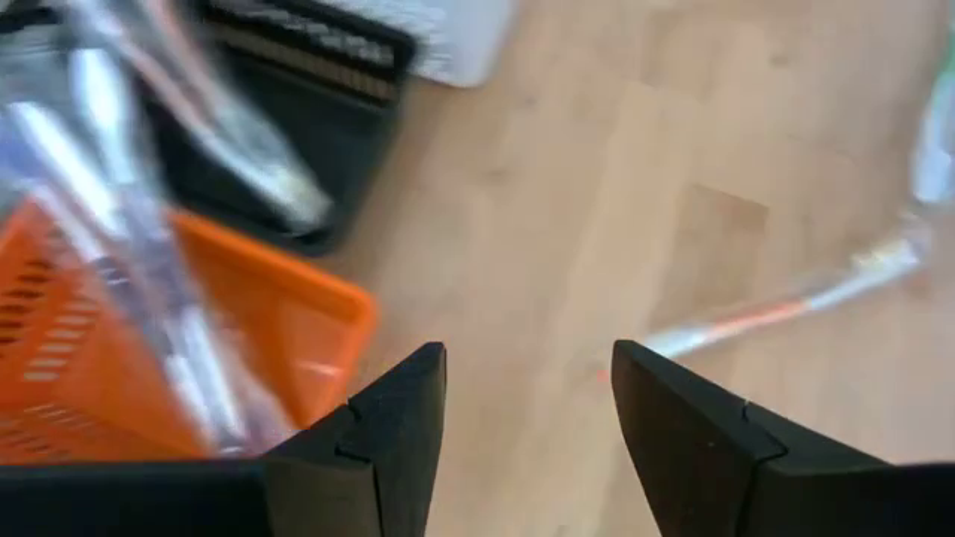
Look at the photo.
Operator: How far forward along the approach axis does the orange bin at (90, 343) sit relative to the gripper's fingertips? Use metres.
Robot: about 0.112m
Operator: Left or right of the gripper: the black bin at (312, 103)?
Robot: left
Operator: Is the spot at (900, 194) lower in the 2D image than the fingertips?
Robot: no
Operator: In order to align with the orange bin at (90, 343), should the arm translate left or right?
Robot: left
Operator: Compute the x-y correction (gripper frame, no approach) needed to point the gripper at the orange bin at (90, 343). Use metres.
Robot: left 0.203m and down 0.057m
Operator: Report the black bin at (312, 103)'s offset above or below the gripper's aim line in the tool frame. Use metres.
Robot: up 0.053m
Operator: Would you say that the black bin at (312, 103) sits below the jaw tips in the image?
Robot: no
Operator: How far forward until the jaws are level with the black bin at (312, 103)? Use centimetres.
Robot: about 18.4cm
